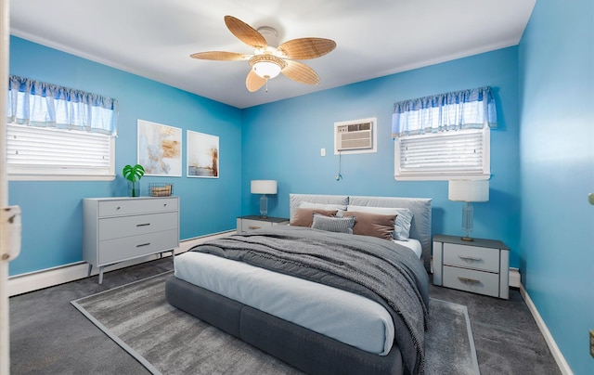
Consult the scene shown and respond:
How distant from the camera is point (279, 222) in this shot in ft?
13.5

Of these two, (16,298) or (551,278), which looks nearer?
(551,278)

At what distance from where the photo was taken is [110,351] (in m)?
1.75

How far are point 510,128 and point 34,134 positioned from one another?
5.14 m

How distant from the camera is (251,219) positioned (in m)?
4.34

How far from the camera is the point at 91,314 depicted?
221 cm

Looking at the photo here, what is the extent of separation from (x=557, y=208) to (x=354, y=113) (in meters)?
2.59

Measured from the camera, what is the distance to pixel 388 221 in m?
2.88

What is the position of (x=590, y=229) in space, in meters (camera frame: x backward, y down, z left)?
(-1.30, 0.21, -1.48)

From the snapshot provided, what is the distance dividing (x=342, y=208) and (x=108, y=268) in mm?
3091

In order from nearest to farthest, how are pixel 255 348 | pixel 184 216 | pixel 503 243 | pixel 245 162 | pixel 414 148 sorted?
1. pixel 255 348
2. pixel 503 243
3. pixel 414 148
4. pixel 184 216
5. pixel 245 162

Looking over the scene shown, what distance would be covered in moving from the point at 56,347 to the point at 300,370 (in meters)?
1.71

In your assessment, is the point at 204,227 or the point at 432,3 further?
the point at 204,227

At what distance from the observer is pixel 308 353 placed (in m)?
1.50

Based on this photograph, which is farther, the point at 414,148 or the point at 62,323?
the point at 414,148

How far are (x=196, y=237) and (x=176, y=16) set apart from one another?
10.2ft

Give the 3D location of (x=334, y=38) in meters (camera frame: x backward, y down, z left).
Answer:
(-2.68, -1.55, -0.39)

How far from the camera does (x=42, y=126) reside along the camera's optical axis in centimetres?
274

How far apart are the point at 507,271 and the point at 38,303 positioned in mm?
4441

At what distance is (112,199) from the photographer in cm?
292

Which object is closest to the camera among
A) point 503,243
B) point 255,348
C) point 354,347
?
point 354,347

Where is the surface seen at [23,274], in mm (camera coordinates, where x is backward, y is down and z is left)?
(-2631, 887, 2793)

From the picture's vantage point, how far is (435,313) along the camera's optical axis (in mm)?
2248
